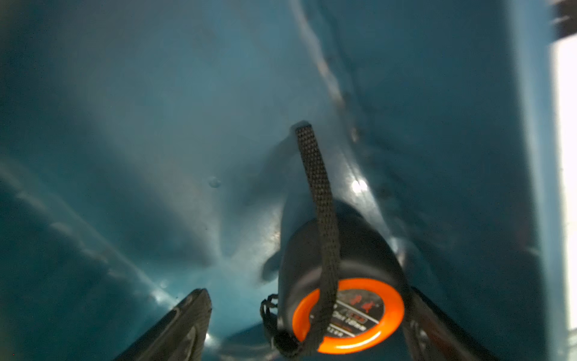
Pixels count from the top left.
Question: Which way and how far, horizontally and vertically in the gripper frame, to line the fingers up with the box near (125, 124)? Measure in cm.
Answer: Go 6.8 cm to the left and 7.0 cm up.

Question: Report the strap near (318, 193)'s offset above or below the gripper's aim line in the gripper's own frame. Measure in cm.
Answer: It's 4.7 cm up in the gripper's frame.

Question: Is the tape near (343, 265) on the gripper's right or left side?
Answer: right

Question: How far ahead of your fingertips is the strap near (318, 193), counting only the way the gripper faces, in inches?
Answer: That'd be 0.3 in.

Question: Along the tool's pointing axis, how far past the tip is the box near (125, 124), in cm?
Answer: It's 1.9 cm.

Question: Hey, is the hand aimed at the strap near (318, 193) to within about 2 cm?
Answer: nope

